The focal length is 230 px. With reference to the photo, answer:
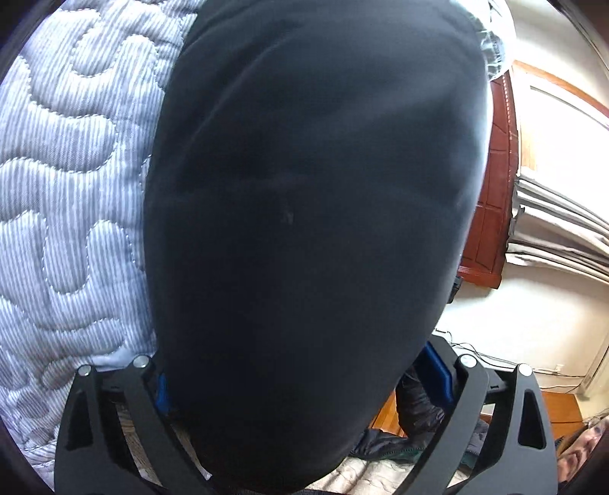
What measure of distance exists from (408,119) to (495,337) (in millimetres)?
1735

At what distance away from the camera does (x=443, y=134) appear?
0.153 ft

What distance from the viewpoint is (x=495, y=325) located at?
3.621 ft

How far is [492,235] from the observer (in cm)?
100.3

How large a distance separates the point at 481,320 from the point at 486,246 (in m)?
0.525

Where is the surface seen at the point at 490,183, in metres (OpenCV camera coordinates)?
(1.072, -0.390, 1.008)

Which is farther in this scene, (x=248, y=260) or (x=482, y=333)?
(x=482, y=333)

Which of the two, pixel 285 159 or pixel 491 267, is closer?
pixel 285 159

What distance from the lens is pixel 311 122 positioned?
0.045 m

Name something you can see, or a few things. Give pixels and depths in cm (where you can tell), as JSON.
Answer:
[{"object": "quilted bed", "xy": [68, 190]}, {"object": "crumpled grey cloth", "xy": [491, 50]}, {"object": "red-brown wooden panel", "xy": [495, 190], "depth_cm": 99.3}]

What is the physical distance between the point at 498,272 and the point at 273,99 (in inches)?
55.96

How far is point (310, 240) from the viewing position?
0.052m

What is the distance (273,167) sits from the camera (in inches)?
1.90

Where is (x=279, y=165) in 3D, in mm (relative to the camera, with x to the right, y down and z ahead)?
(-6, -18, 48)

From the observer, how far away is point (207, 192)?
0.050 m

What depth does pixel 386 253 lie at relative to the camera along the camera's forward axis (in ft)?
0.175

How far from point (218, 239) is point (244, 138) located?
2.4 centimetres
